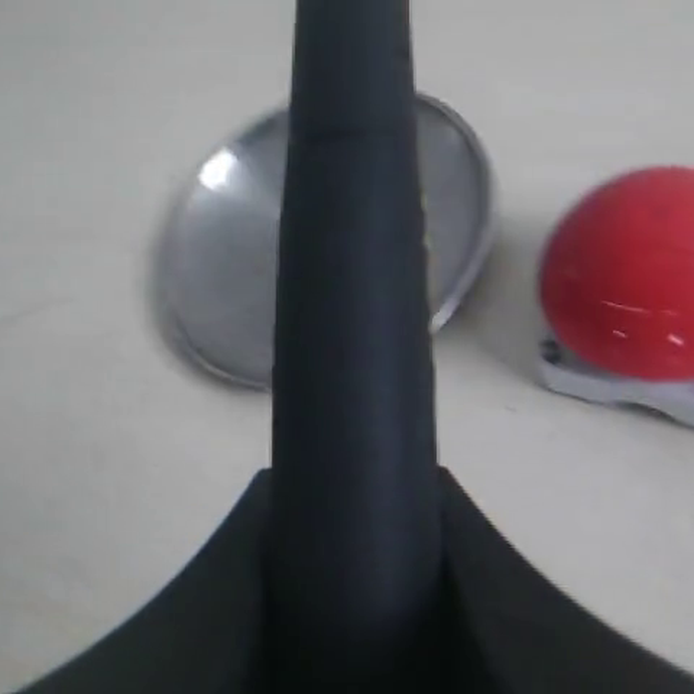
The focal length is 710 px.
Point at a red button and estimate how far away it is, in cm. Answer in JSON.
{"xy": [670, 273], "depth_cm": 25.5}
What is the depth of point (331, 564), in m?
0.079
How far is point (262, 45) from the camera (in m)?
0.528
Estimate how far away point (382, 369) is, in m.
0.084
